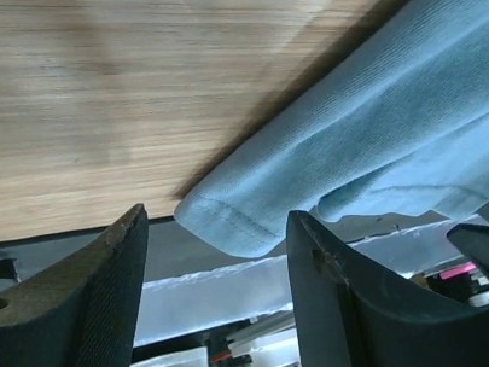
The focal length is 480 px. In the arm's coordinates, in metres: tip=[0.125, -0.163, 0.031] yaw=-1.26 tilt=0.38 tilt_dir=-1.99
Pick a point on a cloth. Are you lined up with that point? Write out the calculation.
Cloth: pixel (485, 81)
Going straight down, the gripper lands at: (198, 144)
Gap right in the picture ≈ 0.091 m
Gap up in the picture ≈ 0.020 m
Picture right, in the arm's axes = (cos(yaw), sin(yaw)) = (cos(-1.26), sin(-1.26)) = (0.306, -0.952)
Picture up, in the arm's axes = (-sin(yaw), cos(yaw)) = (0.952, 0.306)
Move = gap right · picture right + gap up · picture up = 0.091 · (0.306, -0.952) + 0.020 · (0.952, 0.306) = (0.047, -0.081) m
Target = tip + move = (0.125, -0.163) + (0.047, -0.081) = (0.172, -0.244) m
Length of the move = √(0.047² + (-0.081)²) = 0.094 m
Lined up (within 0.02 m)? 0.094 ≥ 0.02, so no
